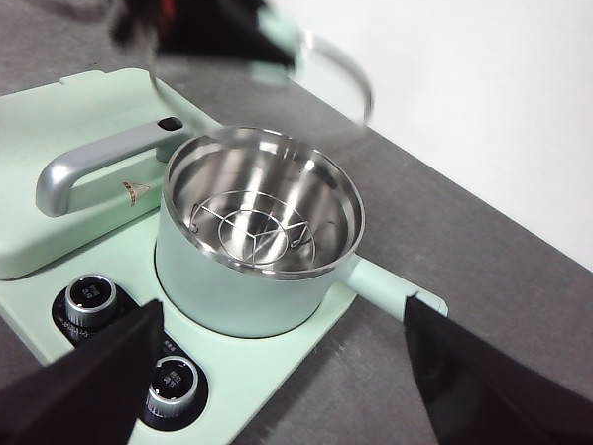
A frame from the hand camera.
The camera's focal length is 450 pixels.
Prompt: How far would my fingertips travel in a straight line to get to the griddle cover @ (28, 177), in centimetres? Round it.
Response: 31 centimetres.

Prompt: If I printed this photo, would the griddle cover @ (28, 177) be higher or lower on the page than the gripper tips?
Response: Higher.

